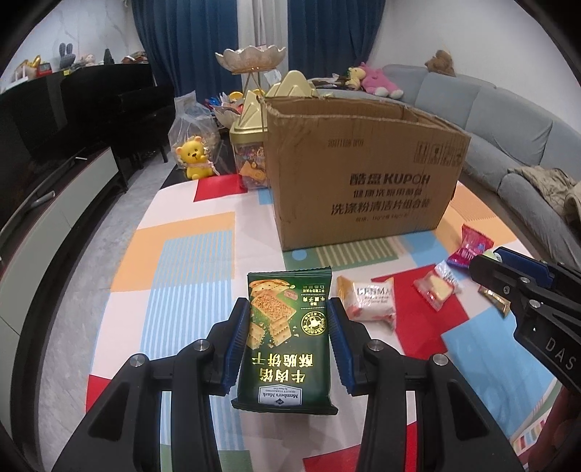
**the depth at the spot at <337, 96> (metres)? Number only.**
1.586

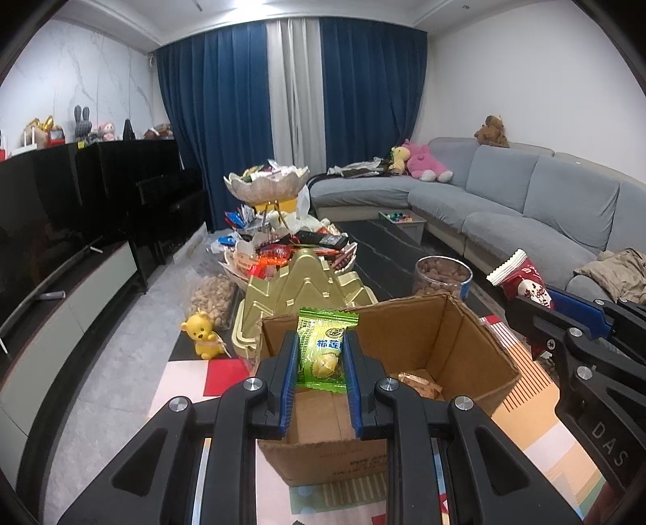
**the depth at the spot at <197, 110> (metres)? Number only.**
1.896

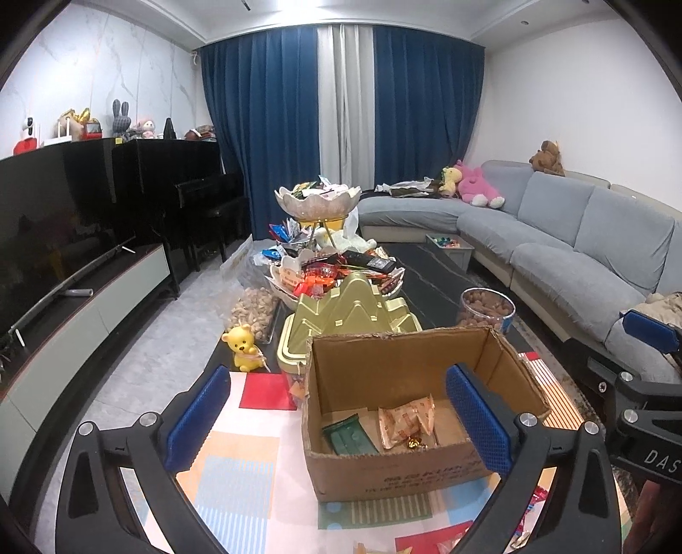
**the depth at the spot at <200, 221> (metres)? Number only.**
1.734

